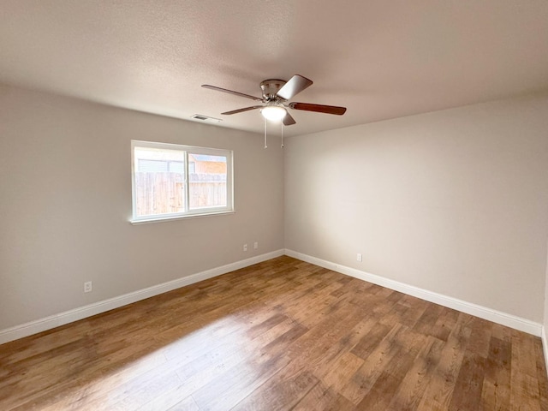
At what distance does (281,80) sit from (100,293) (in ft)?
9.90

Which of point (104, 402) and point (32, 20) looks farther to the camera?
point (104, 402)

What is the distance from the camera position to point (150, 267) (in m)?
3.17

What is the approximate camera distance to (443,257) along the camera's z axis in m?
2.93

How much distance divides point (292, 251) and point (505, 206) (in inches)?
126

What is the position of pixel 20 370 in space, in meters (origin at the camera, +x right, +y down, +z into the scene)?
(-2.04, 1.33, 1.92)

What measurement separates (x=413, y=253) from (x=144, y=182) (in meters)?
3.67

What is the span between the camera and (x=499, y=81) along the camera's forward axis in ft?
6.65

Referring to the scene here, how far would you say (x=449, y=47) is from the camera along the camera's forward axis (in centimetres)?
153

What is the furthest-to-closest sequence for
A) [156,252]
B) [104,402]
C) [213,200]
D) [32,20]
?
[213,200]
[156,252]
[104,402]
[32,20]

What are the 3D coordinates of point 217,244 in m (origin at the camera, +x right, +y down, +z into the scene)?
(-0.92, 0.63, 3.86)

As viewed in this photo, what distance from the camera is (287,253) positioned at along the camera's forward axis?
4891 mm

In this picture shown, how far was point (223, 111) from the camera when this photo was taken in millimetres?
2926

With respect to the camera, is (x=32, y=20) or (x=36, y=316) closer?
(x=32, y=20)

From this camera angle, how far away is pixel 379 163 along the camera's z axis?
343 centimetres

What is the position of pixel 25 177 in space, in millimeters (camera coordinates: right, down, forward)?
(-2380, -266, 2289)

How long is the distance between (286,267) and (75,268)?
2.90 m

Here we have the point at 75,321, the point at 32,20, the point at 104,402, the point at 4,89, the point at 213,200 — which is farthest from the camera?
the point at 213,200

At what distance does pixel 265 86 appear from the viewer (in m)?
2.02

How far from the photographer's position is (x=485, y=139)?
2.57 metres

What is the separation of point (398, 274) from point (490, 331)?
1.07 metres

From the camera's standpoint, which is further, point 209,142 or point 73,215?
point 209,142

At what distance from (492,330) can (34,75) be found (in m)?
4.82
